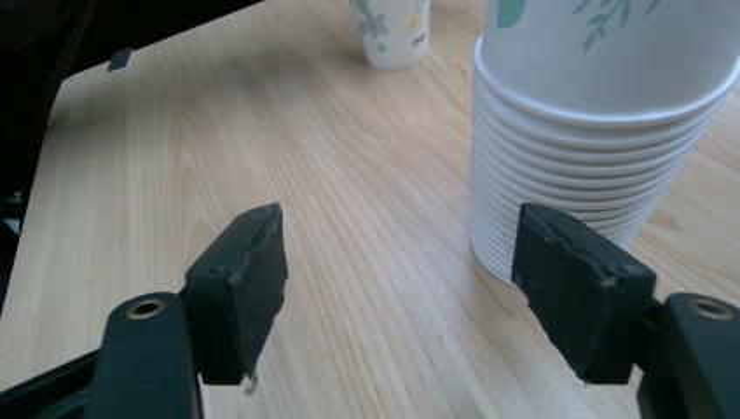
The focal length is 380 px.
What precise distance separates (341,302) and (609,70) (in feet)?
0.478

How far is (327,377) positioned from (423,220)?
9.5 centimetres

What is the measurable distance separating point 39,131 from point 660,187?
0.470 m

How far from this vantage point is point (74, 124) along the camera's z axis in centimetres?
35.6

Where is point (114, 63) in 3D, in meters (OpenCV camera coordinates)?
(-0.288, -0.166, 0.426)

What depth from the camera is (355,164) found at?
25.0 centimetres

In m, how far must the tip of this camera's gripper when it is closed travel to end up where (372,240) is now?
0.098

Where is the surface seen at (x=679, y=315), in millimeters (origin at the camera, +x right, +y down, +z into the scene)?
(51, 17, 62)

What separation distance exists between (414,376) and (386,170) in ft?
0.413

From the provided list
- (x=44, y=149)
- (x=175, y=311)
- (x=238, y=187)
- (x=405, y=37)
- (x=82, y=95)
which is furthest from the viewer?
(x=82, y=95)

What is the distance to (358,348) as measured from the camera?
0.569 feet

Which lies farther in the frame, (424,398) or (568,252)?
(424,398)

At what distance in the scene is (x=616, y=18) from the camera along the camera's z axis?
83mm

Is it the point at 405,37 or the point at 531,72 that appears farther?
the point at 405,37

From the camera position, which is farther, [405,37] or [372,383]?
[405,37]

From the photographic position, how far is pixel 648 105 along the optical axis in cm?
9.5

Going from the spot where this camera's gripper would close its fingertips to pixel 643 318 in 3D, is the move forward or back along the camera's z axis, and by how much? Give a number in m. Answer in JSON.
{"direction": "back", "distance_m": 0.044}

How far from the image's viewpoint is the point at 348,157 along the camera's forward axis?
0.838 feet

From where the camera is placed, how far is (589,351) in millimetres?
73

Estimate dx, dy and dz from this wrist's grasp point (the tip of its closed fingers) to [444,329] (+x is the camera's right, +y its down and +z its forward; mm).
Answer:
(25, 46, 59)

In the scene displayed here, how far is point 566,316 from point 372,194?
0.158m

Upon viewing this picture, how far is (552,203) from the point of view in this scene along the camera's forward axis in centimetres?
12.9

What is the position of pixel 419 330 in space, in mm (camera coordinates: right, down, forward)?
(24, 55, 173)

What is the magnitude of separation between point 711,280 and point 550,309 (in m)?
0.133

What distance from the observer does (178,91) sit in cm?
35.6

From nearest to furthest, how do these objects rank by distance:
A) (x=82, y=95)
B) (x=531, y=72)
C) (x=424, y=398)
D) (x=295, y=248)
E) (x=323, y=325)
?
(x=531, y=72) < (x=424, y=398) < (x=323, y=325) < (x=295, y=248) < (x=82, y=95)

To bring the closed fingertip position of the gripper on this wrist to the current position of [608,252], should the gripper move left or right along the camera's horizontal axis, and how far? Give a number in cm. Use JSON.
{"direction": "right", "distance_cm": 3.9}
